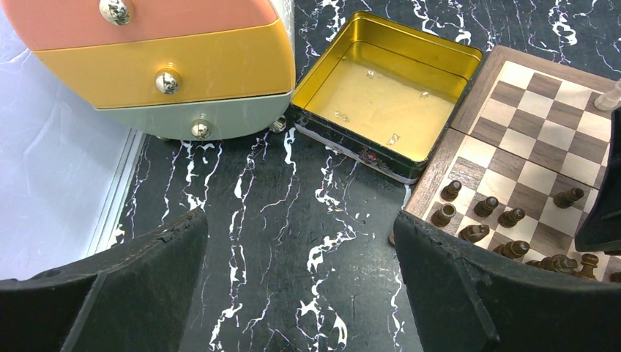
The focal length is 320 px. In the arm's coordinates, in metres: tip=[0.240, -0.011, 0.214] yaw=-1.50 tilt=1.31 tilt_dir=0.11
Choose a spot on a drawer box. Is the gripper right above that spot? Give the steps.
Drawer box: at (162, 73)
Going straight down, the gripper lands at: (324, 275)
Error right in the image ~ -0.133 m
Error up in the image ~ 0.156 m
Image right, in the arm's axes = (cos(yaw), sin(yaw)) = (cos(-1.50), sin(-1.50)) = (0.071, -0.997)
Image up, in the arm's axes = (-sin(yaw), cos(yaw)) = (0.997, 0.071)
Move = error right * image right + error up * image up = -0.133 * (0.071, -0.997) + 0.156 * (0.997, 0.071) = (0.146, 0.144) m
Goal = tip + move = (0.240, -0.011) + (0.146, 0.144) = (0.386, 0.133) m
Length of the move = sqrt(0.146**2 + 0.144**2) = 0.205 m
Lined up (within 0.02 m)? 0.205 >= 0.02, so no
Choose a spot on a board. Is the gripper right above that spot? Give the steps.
Board: at (541, 132)
Going straight down, the gripper lands at: (324, 275)
Error right in the image ~ 0.240 m
Error up in the image ~ 0.142 m
Image right, in the arm's axes = (cos(yaw), sin(yaw)) = (cos(-1.50), sin(-1.50)) = (0.071, -0.997)
Image up, in the arm's axes = (-sin(yaw), cos(yaw)) = (0.997, 0.071)
Move = error right * image right + error up * image up = 0.240 * (0.071, -0.997) + 0.142 * (0.997, 0.071) = (0.159, -0.229) m
Goal = tip + move = (0.240, -0.011) + (0.159, -0.229) = (0.399, -0.240) m
Length of the move = sqrt(0.159**2 + (-0.229)**2) = 0.279 m
Lined up (within 0.02 m)? 0.279 >= 0.02, so no
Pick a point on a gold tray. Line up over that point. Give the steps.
Gold tray: at (367, 88)
Going straight down, the gripper lands at: (324, 275)
Error right in the image ~ 0.062 m
Error up in the image ~ 0.237 m
Image right, in the arm's axes = (cos(yaw), sin(yaw)) = (cos(-1.50), sin(-1.50)) = (0.071, -0.997)
Image up, in the arm's axes = (-sin(yaw), cos(yaw)) = (0.997, 0.071)
Move = error right * image right + error up * image up = 0.062 * (0.071, -0.997) + 0.237 * (0.997, 0.071) = (0.241, -0.045) m
Goal = tip + move = (0.240, -0.011) + (0.241, -0.045) = (0.481, -0.056) m
Length of the move = sqrt(0.241**2 + (-0.045)**2) = 0.245 m
Lined up already (within 0.02 m)? 0.245 >= 0.02, so no
